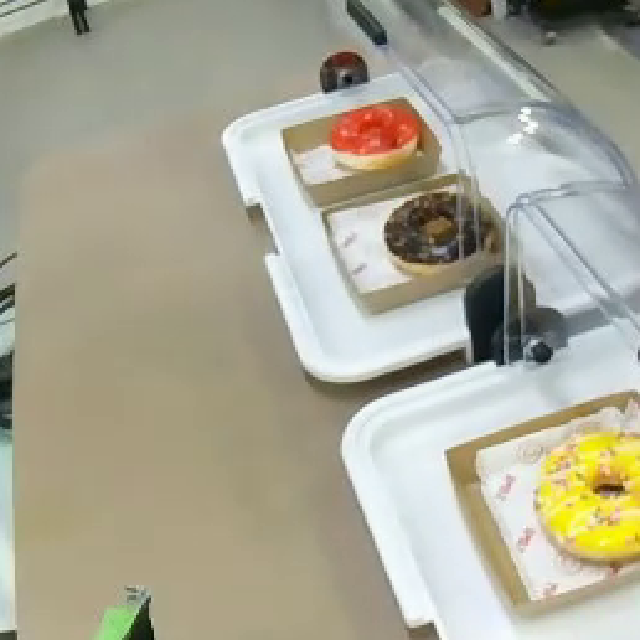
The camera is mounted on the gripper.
Please work out how wide the chocolate donut at (x=437, y=229) is.
About 3.5 in.
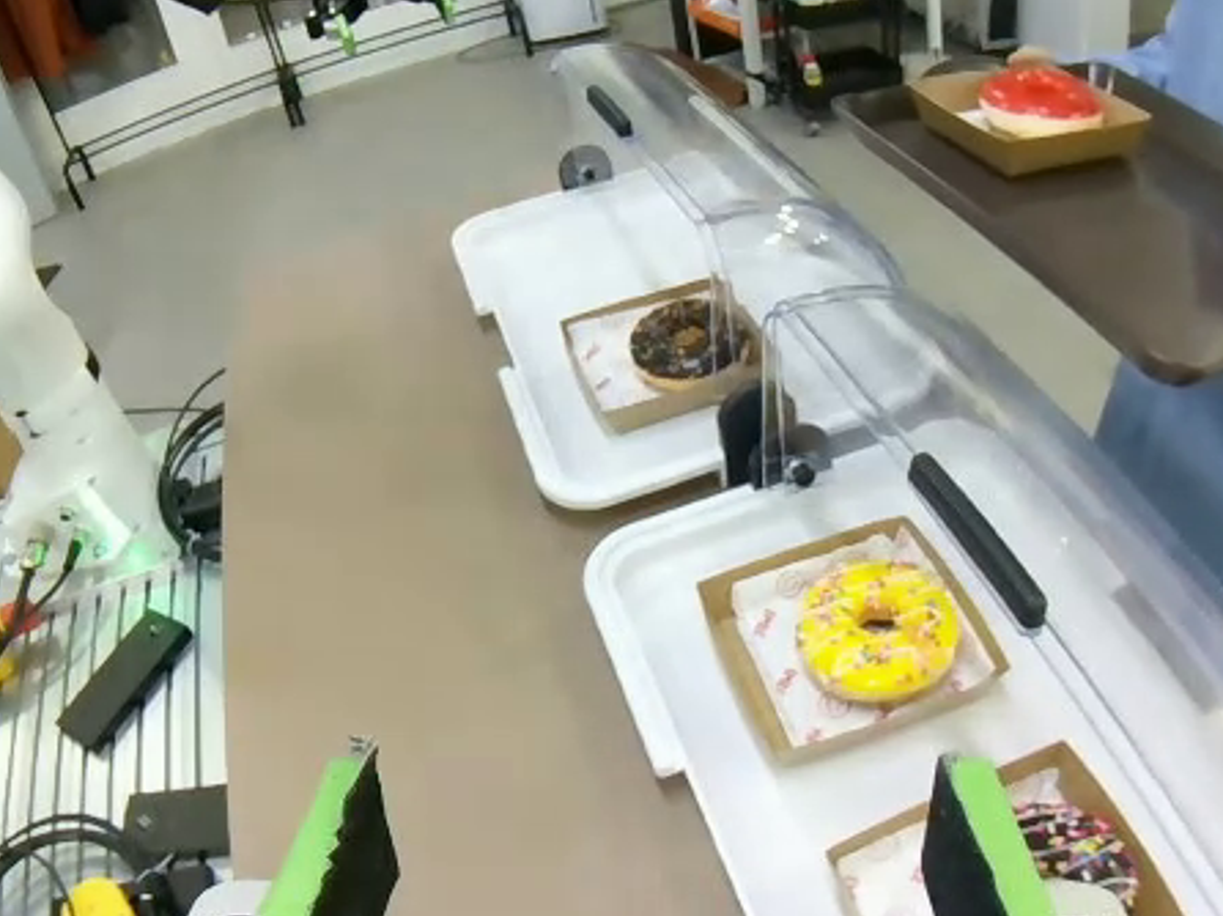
Please work out how wide the box at (x=859, y=719) is.
About 5.8 in.
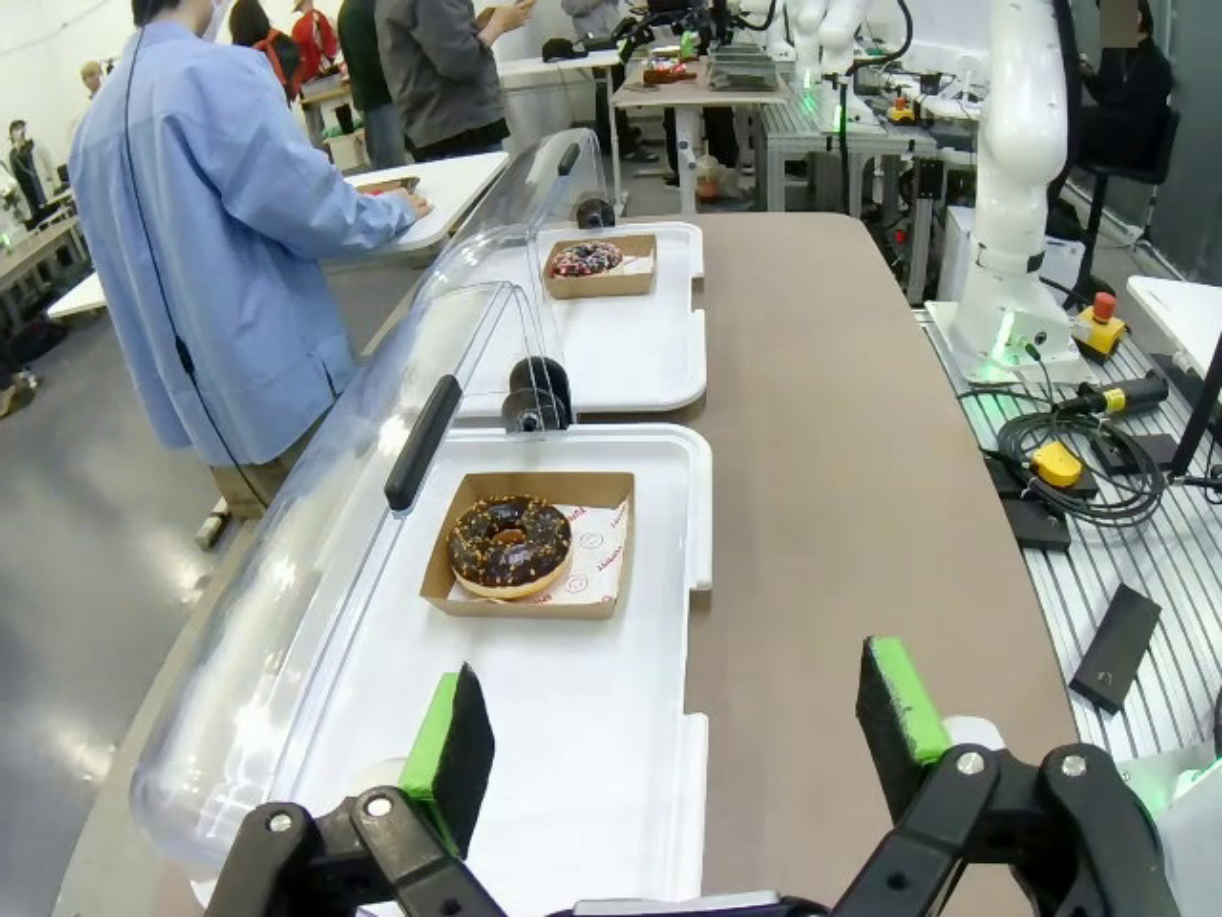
Please work out how wide the glazed chocolate donut at (x=510, y=543) is.
About 3.5 in.
